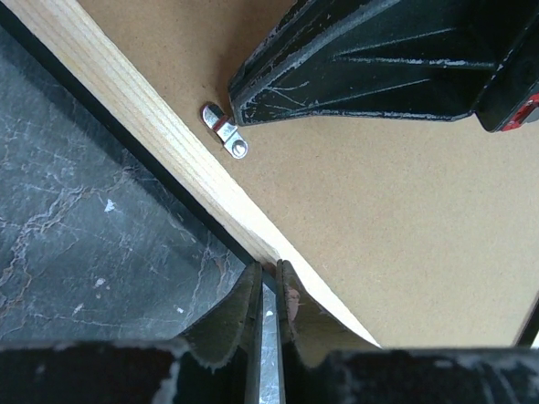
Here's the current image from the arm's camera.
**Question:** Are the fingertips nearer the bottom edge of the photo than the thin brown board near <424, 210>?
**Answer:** Yes.

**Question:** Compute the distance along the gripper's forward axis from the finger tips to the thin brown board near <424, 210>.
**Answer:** That'd be 6.0 cm.

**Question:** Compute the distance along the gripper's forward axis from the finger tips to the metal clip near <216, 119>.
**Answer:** That'd be 3.4 cm.

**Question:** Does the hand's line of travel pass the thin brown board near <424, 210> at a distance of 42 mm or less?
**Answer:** No.

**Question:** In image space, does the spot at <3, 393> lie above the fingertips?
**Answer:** No.

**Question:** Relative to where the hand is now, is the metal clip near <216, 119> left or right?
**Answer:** I'm going with left.

